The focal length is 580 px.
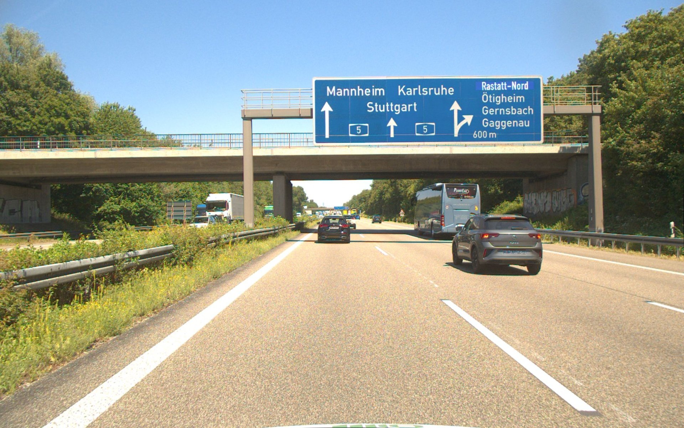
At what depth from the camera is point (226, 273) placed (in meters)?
14.9

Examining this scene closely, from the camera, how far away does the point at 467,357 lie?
6.28 metres

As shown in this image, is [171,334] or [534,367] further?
[171,334]

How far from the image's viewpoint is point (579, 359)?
6239 millimetres

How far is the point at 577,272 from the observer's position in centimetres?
1570

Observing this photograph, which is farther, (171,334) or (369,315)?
(369,315)

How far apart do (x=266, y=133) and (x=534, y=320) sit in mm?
39194

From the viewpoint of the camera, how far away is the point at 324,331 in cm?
763

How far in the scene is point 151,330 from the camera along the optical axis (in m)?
7.64

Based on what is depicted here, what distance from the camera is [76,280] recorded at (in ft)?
29.9

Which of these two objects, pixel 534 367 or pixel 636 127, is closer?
pixel 534 367

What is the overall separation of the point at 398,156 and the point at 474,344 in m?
40.9

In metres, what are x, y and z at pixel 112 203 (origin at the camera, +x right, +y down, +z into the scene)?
(-32.06, -0.94, 78.26)

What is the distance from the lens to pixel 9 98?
194 feet

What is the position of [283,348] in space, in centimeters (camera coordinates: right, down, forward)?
(-74, 150, 658)

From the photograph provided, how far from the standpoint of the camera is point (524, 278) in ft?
46.0

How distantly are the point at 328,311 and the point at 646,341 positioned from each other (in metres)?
4.46

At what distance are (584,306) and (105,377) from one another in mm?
7791

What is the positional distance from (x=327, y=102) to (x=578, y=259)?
15982 millimetres

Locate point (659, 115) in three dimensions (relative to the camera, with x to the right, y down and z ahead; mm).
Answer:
(17360, -5020, 31992)

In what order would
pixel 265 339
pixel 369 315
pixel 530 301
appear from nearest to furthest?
1. pixel 265 339
2. pixel 369 315
3. pixel 530 301

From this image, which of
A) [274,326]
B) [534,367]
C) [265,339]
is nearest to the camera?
[534,367]

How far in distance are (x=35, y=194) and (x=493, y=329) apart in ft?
191
